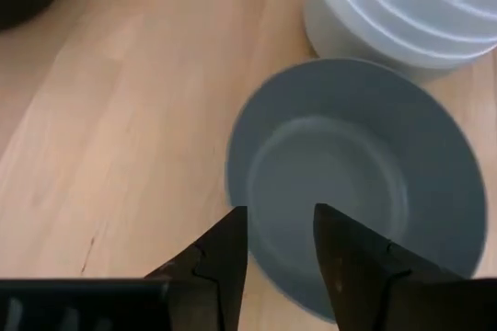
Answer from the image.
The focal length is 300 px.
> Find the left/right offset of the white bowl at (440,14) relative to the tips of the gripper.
right 9.7 centimeters
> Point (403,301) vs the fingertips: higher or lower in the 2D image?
lower
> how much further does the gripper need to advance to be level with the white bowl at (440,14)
8.9 centimeters
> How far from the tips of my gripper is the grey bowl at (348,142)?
15.2 centimeters
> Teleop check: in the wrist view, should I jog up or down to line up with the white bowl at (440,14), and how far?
up 8.0 centimeters
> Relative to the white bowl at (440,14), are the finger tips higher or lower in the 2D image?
lower
